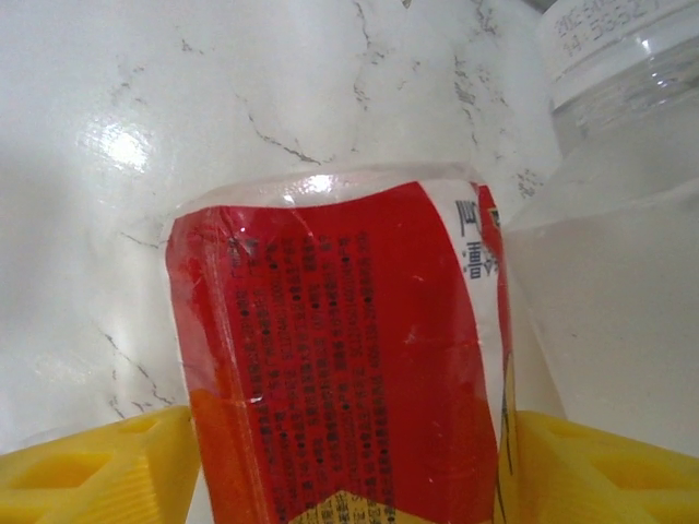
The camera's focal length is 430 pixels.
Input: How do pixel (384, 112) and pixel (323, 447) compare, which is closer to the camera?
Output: That's pixel (323, 447).
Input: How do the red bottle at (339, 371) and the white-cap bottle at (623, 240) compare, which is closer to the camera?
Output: That's the red bottle.
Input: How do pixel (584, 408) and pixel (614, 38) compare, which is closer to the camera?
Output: That's pixel (614, 38).
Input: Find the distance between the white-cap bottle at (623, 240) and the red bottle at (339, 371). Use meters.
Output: Estimated: 0.094 m.
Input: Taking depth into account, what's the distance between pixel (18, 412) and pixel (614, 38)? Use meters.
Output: 0.166 m
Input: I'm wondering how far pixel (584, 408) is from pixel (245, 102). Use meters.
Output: Best guess: 0.125 m.
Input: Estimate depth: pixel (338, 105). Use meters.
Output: I'd say 0.114 m.
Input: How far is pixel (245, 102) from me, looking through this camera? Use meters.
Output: It's roughly 0.114 m from the lens.
